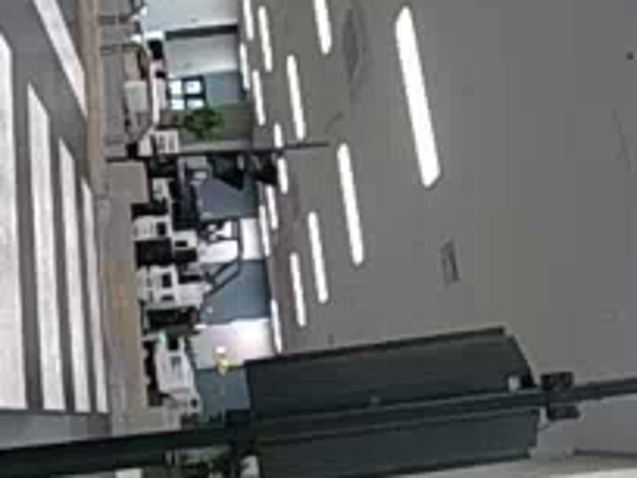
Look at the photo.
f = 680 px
Question: In this picture, how far from the camera is the spot at (482, 60)? In feet, please. Reply in plain English.
Answer: From the lens, the spot at (482, 60) is about 13.3 ft away.

Question: Is the spot at (488, 292) further away from the camera than the spot at (588, 79)? Return a boolean.
Answer: true

Question: Which is farther out, the spot at (85, 254) or the spot at (566, 7)? Reply in plain English.
Answer: Given the spot at (85, 254) and the spot at (566, 7), the farther one from the lens is the spot at (85, 254).

Question: Check which of the spot at (107, 423) and the spot at (441, 132) is farther from the camera. Reply in plain English.
Answer: Between the spot at (107, 423) and the spot at (441, 132), the greater distance from the camera belongs to the spot at (107, 423).

Question: Straight-line distance, the spot at (482, 60) to the spot at (441, 132)? In feet, please. Reply in plain English.
Answer: distance from the spot at (482, 60) to the spot at (441, 132) is roughly 2.4 ft

